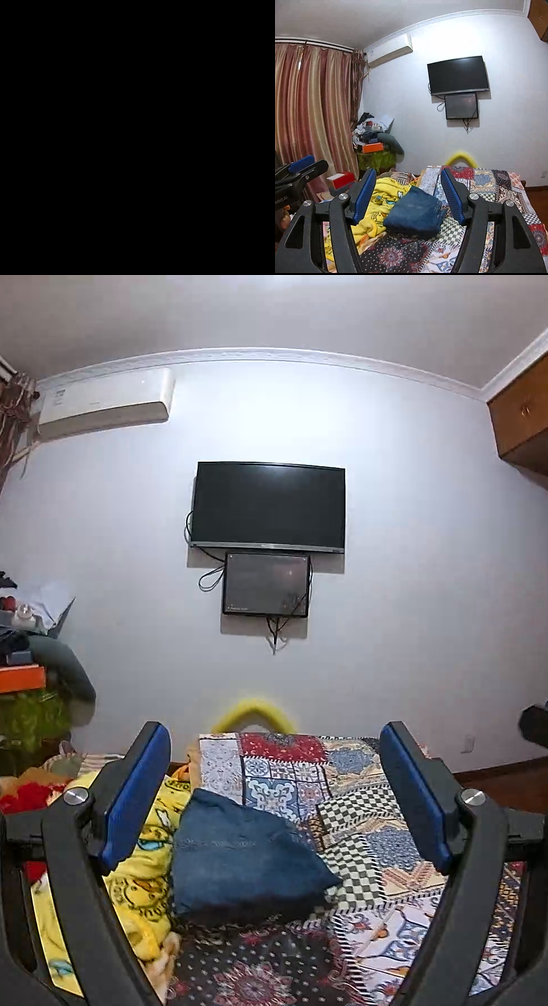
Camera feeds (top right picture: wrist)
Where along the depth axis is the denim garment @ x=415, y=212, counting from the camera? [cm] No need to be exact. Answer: 47 centimeters
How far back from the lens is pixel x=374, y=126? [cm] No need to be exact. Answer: 171 centimeters
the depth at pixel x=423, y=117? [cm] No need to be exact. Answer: 164 centimeters
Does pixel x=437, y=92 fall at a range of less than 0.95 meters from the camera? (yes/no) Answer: no
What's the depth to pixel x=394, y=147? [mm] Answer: 1728 millimeters
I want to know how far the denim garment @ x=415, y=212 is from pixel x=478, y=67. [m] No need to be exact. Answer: 1.46 meters
